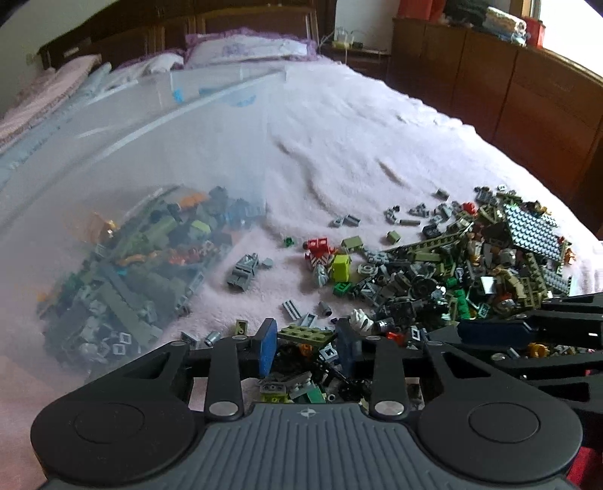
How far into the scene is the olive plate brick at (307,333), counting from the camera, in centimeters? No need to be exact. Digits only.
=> 18
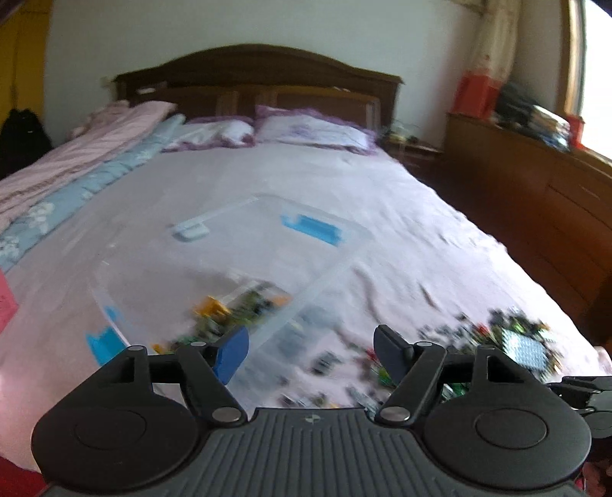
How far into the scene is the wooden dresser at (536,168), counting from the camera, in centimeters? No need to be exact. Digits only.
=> 112
